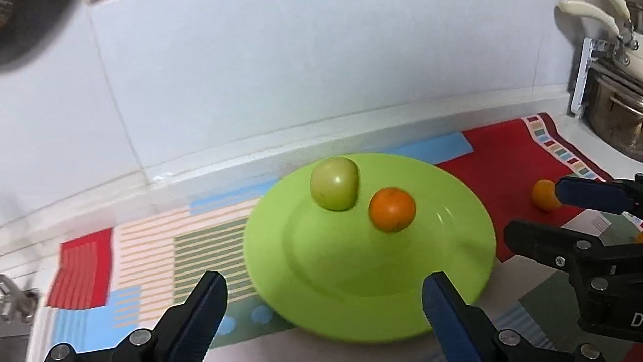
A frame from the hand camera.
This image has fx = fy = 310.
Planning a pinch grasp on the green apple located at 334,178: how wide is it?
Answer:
Around 5 cm, I'd say.
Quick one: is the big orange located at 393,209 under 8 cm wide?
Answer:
Yes.
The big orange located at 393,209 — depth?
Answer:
Approximately 25 cm.
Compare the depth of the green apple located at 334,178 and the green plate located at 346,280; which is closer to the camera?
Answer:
The green plate is closer.
